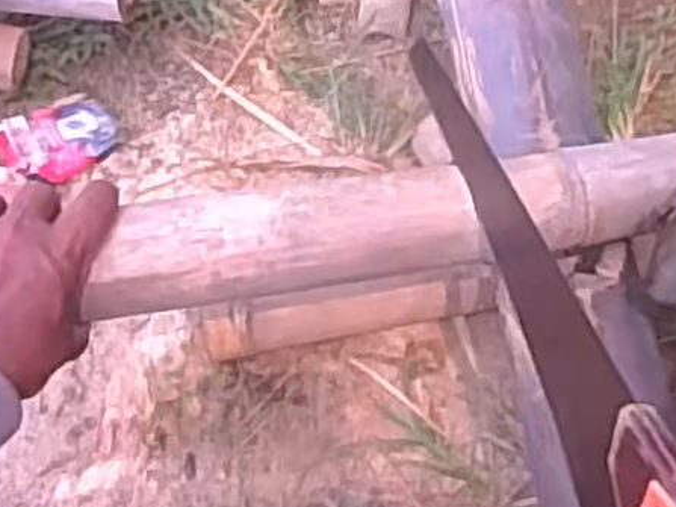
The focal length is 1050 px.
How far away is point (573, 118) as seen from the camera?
0.725 meters

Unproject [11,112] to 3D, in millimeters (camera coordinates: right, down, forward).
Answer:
(-296, -128, 946)

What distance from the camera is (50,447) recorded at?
772 millimetres

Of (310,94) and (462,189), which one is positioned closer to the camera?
(462,189)

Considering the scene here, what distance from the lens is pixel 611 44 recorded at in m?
0.961

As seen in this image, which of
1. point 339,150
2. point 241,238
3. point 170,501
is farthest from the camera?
point 339,150

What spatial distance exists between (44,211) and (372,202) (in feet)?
0.620

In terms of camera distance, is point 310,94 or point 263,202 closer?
point 263,202

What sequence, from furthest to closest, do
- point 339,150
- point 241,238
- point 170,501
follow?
1. point 339,150
2. point 170,501
3. point 241,238

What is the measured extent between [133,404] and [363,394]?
0.566 ft

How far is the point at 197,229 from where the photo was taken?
0.595 metres

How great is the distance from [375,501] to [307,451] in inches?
2.39

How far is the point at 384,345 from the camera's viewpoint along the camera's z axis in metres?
0.803

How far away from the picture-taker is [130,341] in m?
0.814

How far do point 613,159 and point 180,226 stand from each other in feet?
0.904

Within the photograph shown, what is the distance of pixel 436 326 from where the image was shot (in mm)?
819

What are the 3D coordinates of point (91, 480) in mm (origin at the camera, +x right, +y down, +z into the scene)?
(-178, 164, 762)

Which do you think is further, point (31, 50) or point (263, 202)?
point (31, 50)

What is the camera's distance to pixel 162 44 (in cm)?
99.5

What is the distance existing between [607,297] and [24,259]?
360 mm

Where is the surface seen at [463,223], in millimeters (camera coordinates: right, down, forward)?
(76, -18, 629)

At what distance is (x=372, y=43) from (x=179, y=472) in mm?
425

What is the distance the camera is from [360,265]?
62.9 cm
